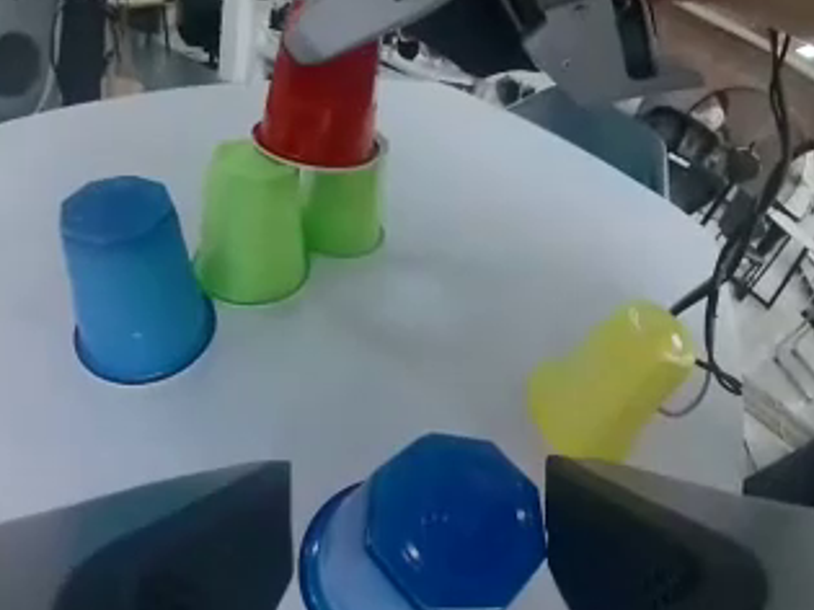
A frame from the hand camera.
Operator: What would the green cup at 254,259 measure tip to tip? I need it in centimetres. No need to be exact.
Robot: about 9 cm
